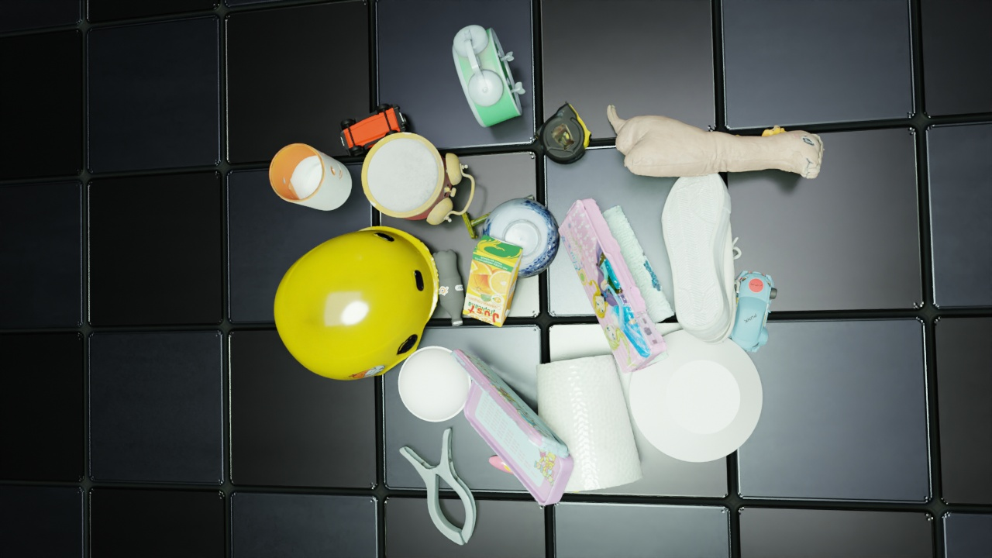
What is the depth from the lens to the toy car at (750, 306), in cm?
95.0
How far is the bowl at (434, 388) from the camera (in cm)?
102.4
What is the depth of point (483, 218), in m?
1.009
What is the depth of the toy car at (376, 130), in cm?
104.6
